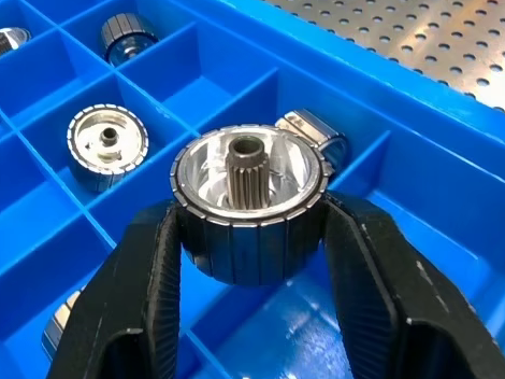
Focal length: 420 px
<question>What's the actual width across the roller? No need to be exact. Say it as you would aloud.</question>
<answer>Three centimetres</answer>
